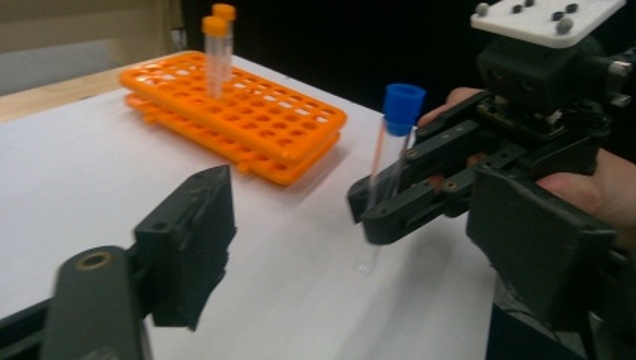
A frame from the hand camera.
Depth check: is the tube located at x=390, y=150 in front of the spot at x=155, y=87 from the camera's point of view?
Yes.

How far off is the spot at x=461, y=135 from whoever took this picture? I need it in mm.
Depth: 185 millimetres.

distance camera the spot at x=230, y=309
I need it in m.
0.227 metres from the camera.

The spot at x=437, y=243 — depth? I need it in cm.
The depth is 31.0 centimetres.

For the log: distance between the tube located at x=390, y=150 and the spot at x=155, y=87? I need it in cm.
Around 30.4 centimetres, point to point.

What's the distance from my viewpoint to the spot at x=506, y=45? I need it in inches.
I'd say 6.4 inches.

